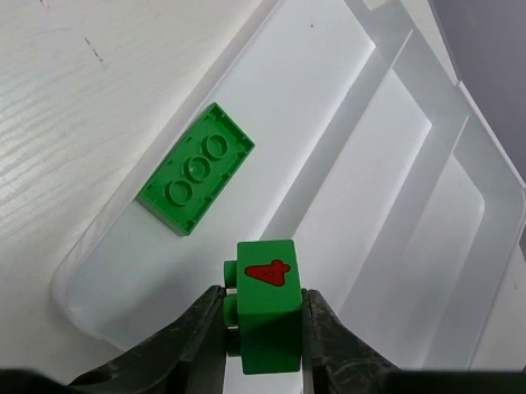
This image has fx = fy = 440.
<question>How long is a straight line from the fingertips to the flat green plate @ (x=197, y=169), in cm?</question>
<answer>10.2 cm</answer>
